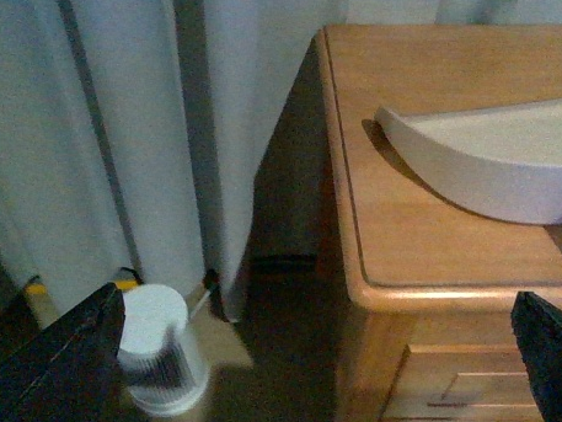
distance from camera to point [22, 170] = 0.637 meters
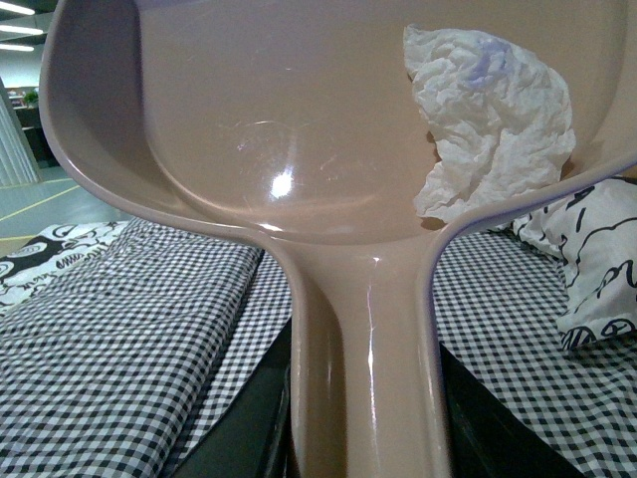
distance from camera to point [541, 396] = 0.584 meters
